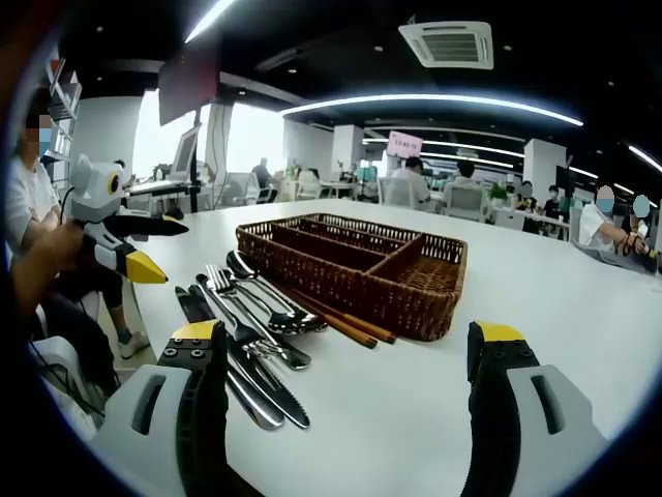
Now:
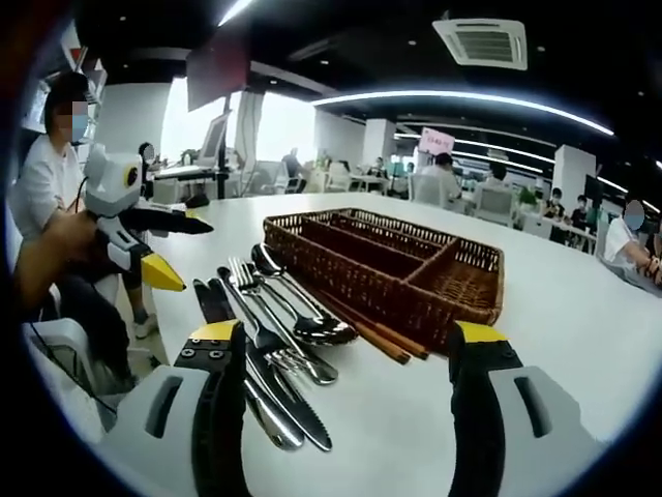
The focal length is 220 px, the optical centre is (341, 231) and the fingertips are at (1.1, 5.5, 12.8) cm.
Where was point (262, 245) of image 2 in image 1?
[235, 252]
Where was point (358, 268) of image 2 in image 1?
[324, 266]
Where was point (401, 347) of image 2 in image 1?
[369, 333]
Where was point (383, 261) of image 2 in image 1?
[349, 259]
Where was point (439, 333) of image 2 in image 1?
[403, 319]
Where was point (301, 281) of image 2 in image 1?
[274, 283]
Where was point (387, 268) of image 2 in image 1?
[351, 264]
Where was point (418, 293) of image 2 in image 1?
[379, 283]
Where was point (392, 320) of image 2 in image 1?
[359, 310]
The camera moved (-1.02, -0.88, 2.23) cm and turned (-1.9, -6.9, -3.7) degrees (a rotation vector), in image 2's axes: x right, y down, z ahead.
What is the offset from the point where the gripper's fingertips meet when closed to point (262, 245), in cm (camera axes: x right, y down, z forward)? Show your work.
Match in image 1: (235, 252)
Lens distortion: small
Without the rotation = (235, 252) rotated by (1.9, 6.9, 3.7) degrees = (265, 238)
Disparity in y = 238 - 245 = -7 px, too small to triangulate
Depth ≈ 30.3 cm
Right of the camera ≈ -11.5 cm
Down from the camera ≈ 2.1 cm
Offset = (right, down, depth) - fingertips = (-11.5, 2.1, 30.3) - (1.1, 5.5, 12.8) = (-12.6, -3.4, 17.5) cm
Between the fingers? no
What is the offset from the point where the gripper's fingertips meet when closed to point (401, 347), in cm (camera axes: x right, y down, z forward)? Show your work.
Match in image 1: (369, 333)
Lens distortion: too large to triangulate
Depth ≈ 17.3 cm
Right of the camera ≈ 5.4 cm
Down from the camera ≈ 10.5 cm
Offset = (right, down, depth) - fingertips = (5.4, 10.5, 17.3) - (1.1, 5.5, 12.8) = (4.3, 5.0, 4.5) cm
Between the fingers? no
